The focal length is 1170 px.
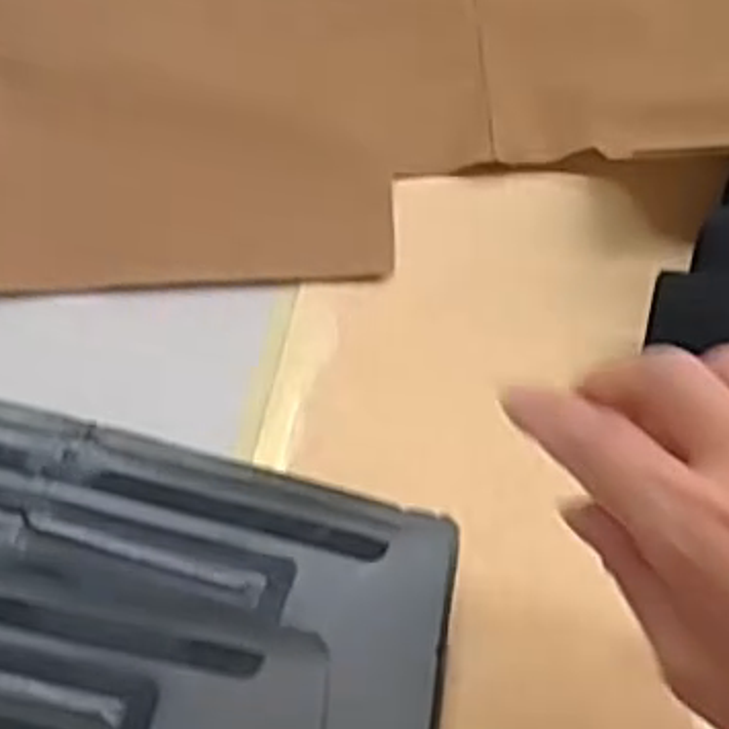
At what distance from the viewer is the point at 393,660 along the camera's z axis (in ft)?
1.193

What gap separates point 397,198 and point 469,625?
186mm

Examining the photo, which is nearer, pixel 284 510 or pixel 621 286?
pixel 284 510

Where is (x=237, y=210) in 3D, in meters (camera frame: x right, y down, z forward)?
(-0.049, -0.060, 0.475)

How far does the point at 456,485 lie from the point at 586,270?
0.107 m

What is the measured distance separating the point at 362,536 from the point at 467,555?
0.036 metres

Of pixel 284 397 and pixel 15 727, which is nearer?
pixel 15 727

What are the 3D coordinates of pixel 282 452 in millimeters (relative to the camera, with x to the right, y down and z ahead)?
(-29, 32, 419)

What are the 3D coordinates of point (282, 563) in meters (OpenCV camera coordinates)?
(-0.027, 0.066, 0.386)

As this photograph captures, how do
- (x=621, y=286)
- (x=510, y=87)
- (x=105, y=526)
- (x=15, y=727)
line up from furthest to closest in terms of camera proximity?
(x=510, y=87) > (x=621, y=286) > (x=105, y=526) > (x=15, y=727)

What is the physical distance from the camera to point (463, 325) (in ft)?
1.466

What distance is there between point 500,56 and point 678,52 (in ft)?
0.258

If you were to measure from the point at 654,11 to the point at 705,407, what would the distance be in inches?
11.59

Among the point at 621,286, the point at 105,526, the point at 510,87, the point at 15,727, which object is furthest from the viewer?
the point at 510,87

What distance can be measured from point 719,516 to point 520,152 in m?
0.255

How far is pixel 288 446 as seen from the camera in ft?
1.378

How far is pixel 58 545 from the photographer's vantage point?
390 millimetres

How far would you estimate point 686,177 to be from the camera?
46.3 cm

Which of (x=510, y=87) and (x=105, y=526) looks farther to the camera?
(x=510, y=87)

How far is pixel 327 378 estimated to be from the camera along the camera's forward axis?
43.7 centimetres

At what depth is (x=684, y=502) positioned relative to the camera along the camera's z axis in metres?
0.270

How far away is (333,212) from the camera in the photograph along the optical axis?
475 mm

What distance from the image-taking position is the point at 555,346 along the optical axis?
43.9 cm
